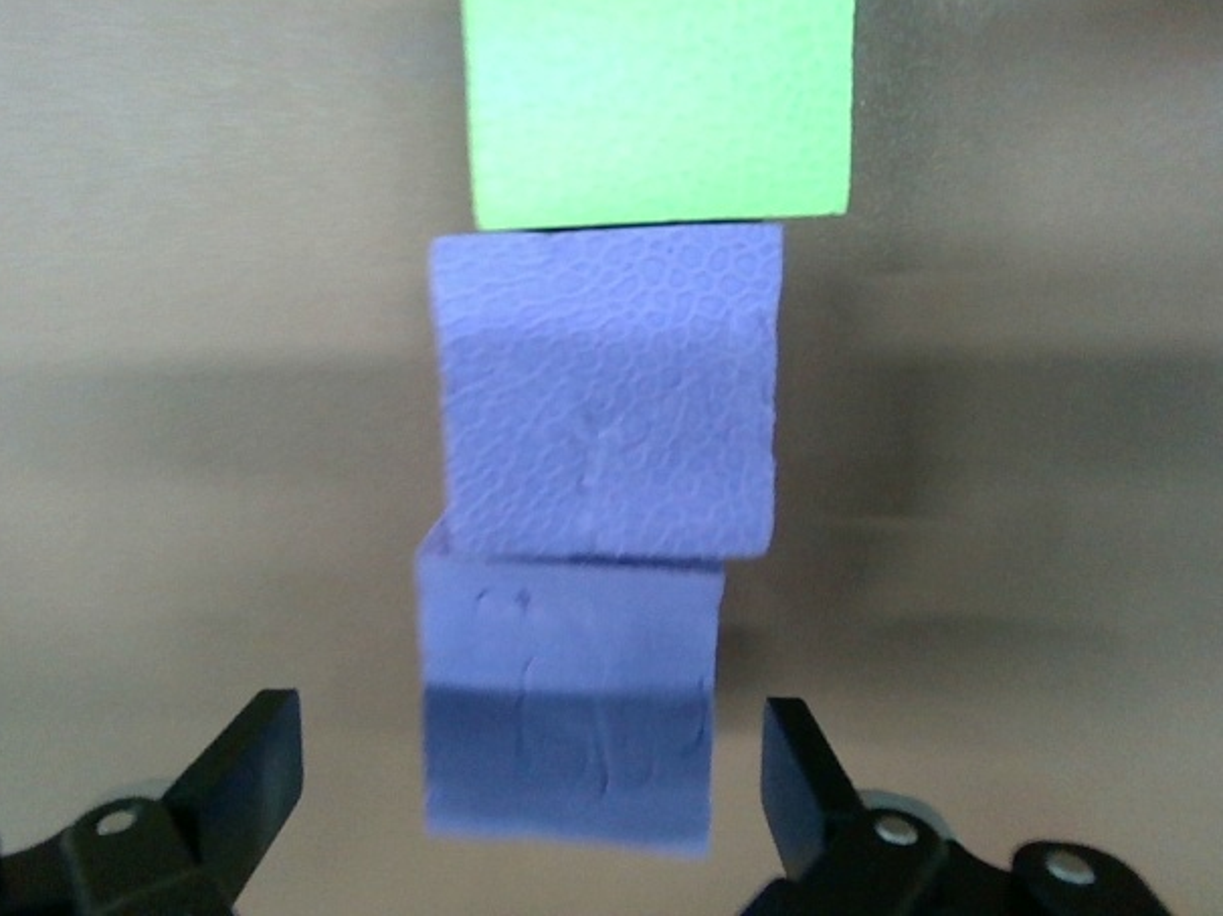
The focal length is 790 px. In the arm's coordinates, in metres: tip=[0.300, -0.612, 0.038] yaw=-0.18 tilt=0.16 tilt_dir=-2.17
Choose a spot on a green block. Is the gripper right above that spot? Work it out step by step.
Green block: at (653, 81)
Going straight down, the gripper lands at: (533, 735)
Error right in the image ≈ 0.025 m
Error up in the image ≈ 0.125 m
Image right, in the arm's axes = (cos(yaw), sin(yaw)) = (cos(-0.18), sin(-0.18)) = (0.984, -0.179)
Image up, in the arm's axes = (-sin(yaw), cos(yaw)) = (0.179, 0.984)
Move = error right × image right + error up × image up = 0.025 × (0.984, -0.179) + 0.125 × (0.179, 0.984) = (0.047, 0.119) m
Target = tip + move = (0.300, -0.612) + (0.047, 0.119) = (0.347, -0.493) m
Distance to move = √(0.047² + 0.119²) = 0.128 m
Lined up (within 0.02 m)? 0.128 ≥ 0.02, so no
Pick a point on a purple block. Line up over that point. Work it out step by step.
Purple block: at (609, 354)
Going straight down, the gripper lands at: (533, 735)
Error right in the image ≈ 0.017 m
Error up in the image ≈ 0.081 m
Image right, in the arm's axes = (cos(yaw), sin(yaw)) = (cos(-0.18), sin(-0.18)) = (0.984, -0.179)
Image up, in the arm's axes = (-sin(yaw), cos(yaw)) = (0.179, 0.984)
Move = error right × image right + error up × image up = 0.017 × (0.984, -0.179) + 0.081 × (0.179, 0.984) = (0.031, 0.077) m
Target = tip + move = (0.300, -0.612) + (0.031, 0.077) = (0.331, -0.535) m
Distance to move = √(0.031² + 0.077²) = 0.083 m
Lined up already (within 0.02 m)? 0.083 ≥ 0.02, so no
